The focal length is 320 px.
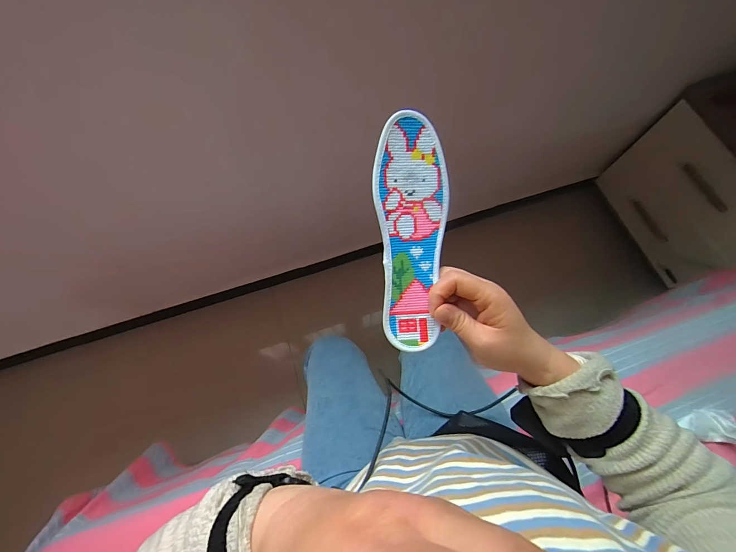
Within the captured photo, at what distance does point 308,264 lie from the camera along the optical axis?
1.170m

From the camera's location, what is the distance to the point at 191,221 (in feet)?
3.326

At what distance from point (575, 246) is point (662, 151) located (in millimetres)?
533

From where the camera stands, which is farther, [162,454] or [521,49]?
[521,49]

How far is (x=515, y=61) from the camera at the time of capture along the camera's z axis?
1.359 m

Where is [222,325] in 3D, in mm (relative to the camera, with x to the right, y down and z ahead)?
(-554, 190, 1227)

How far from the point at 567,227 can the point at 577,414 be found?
1414 millimetres

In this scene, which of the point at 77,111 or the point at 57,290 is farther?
the point at 57,290

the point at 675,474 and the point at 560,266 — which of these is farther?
the point at 560,266

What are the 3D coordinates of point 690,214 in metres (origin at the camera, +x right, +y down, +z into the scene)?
(0.946, -0.181, 0.942)

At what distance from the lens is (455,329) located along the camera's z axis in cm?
30.2

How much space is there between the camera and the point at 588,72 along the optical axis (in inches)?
45.61

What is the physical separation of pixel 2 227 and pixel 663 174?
1802 mm

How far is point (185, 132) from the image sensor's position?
0.878m

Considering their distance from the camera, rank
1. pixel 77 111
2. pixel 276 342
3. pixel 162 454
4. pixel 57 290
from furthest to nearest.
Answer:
pixel 276 342, pixel 57 290, pixel 162 454, pixel 77 111

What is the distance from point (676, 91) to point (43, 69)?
1.581 metres

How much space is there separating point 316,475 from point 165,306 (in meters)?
0.893

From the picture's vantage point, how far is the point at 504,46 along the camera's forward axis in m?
1.342

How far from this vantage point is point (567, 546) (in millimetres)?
212

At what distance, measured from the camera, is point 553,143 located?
1.366 metres

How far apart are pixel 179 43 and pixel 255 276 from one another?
68.9 cm

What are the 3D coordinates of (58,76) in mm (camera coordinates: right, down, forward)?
(-653, -422, 678)

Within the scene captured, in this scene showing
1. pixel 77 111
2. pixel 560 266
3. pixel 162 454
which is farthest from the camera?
pixel 560 266
